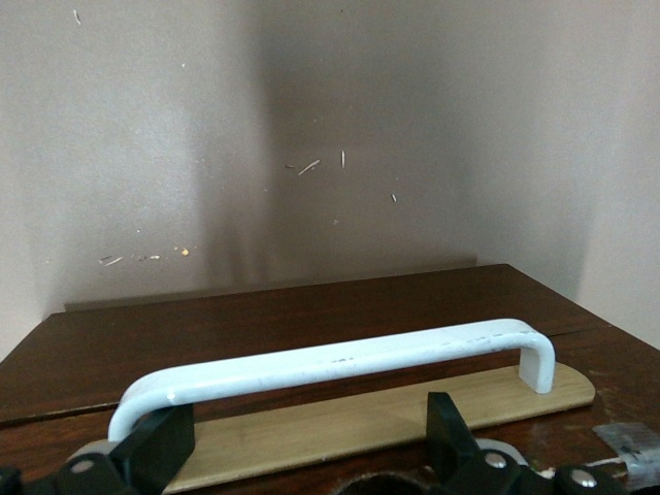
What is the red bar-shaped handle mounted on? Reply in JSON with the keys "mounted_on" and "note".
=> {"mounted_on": "a light wooden board with rounded ends", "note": "The handle is white, not red."}
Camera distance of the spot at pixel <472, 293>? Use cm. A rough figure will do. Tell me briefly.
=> 27 cm or so.
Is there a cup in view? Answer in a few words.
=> No, there isn't one.
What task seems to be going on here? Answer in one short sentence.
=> The gripper seems to be reaching for the handle, perhaps to grasp or pull it.
